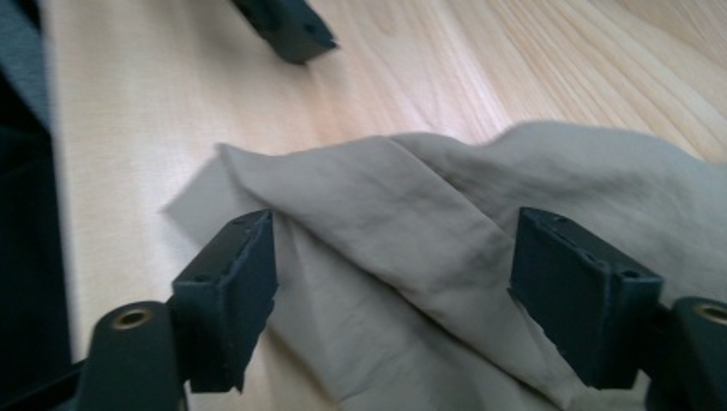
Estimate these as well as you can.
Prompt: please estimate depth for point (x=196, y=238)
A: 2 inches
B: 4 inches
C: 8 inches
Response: B: 4 inches

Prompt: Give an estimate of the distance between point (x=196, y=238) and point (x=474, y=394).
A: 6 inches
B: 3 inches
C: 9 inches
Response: B: 3 inches

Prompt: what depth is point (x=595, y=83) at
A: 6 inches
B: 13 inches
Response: A: 6 inches

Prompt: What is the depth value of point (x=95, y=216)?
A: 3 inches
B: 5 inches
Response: B: 5 inches

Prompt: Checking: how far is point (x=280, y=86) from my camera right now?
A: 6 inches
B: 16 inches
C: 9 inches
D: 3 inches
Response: A: 6 inches

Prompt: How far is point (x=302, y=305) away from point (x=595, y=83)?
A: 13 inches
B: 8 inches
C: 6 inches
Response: C: 6 inches

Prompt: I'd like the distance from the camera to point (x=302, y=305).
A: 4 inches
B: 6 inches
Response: A: 4 inches

